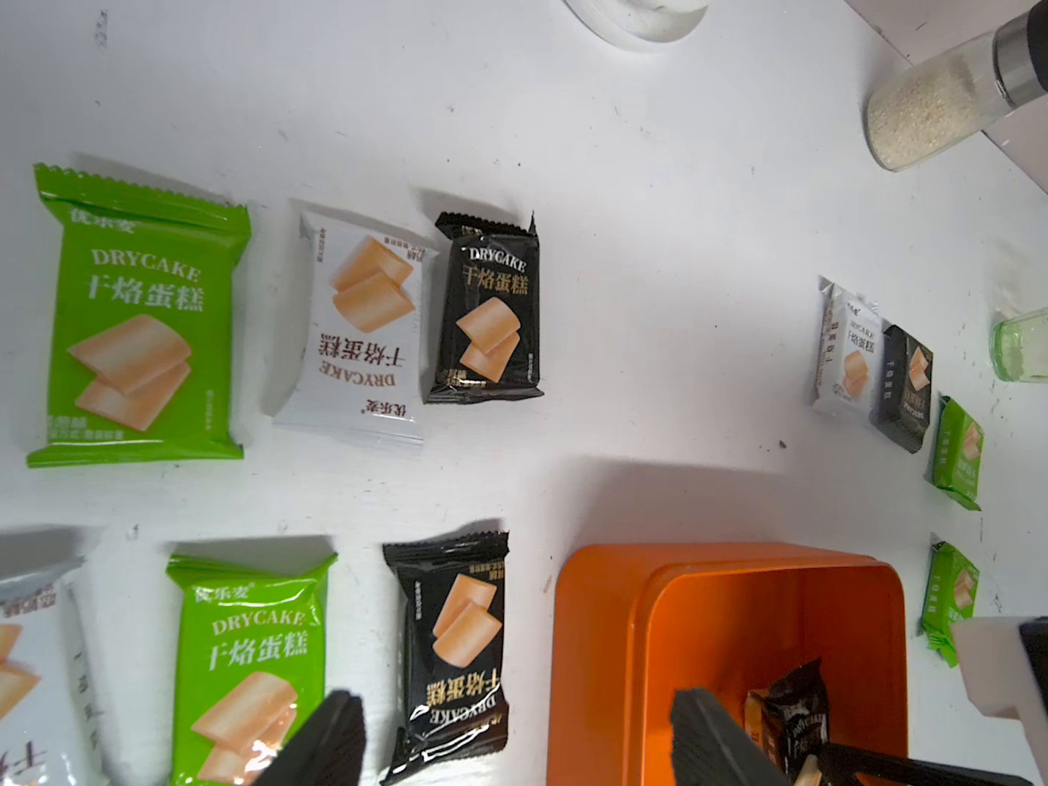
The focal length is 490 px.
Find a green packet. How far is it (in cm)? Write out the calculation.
Position in the image: (151, 245)
Edges: (136, 461), (142, 186)
Size in the image = √((142 - 136)² + (461 - 186)²) = 275 px
True size ≈ 8.0 cm
Distance from the camera = focal length · true size / size in the image = 490 · 8.0 / 275 = 14.3 cm
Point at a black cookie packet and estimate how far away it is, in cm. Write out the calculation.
Position in the image: (906, 386)
Edges: (899, 444), (911, 336)
Size in the image = √((911 - 899)² + (444 - 336)²) = 109 px
True size ≈ 7.7 cm
Distance from the camera = focal length · true size / size in the image = 490 · 7.7 / 109 = 34.6 cm
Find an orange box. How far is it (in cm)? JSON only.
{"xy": [672, 617], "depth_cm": 26.3}
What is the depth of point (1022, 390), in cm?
50.1
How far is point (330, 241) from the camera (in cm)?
17.9
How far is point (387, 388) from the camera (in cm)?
18.6
